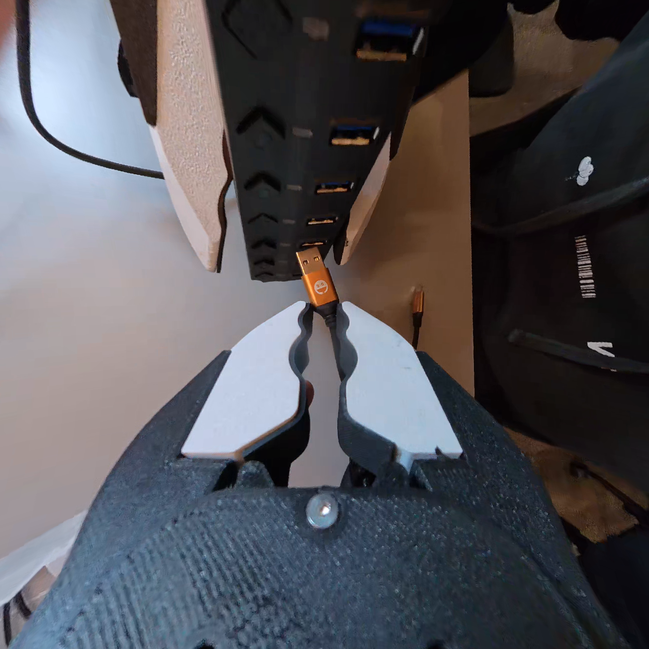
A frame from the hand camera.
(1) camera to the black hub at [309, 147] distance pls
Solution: about 7.8 centimeters
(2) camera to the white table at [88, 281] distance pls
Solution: about 19.7 centimeters
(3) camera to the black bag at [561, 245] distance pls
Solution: about 21.9 centimeters
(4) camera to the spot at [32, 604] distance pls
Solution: about 20.7 centimeters
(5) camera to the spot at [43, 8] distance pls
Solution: about 17.7 centimeters
